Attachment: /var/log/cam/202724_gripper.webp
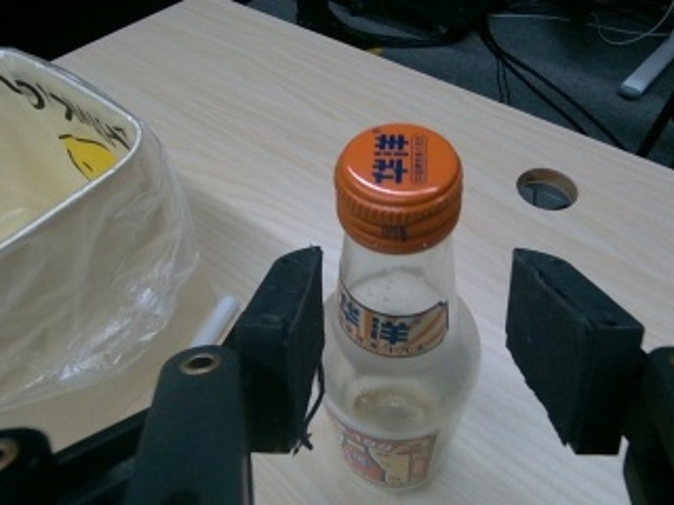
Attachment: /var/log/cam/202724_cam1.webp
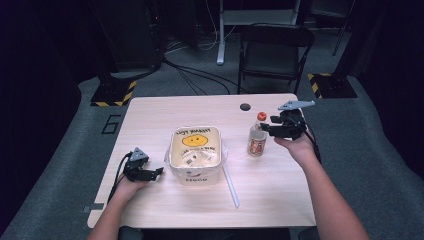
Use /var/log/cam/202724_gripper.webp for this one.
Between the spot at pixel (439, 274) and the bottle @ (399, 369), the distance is 0.037 m.
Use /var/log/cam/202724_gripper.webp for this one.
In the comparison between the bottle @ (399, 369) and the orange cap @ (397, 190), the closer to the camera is the orange cap.
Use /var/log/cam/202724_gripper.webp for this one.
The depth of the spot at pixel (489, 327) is 0.295 m.
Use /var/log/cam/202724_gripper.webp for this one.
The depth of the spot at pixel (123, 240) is 0.220 m.
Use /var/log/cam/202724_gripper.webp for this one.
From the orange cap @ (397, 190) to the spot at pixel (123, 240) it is 0.170 m.
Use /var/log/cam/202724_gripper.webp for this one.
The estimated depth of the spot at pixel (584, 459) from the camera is 0.241 m.
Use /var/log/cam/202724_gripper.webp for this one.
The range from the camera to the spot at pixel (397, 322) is 0.119 m.
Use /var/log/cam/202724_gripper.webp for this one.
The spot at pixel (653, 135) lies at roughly 0.852 m from the camera.
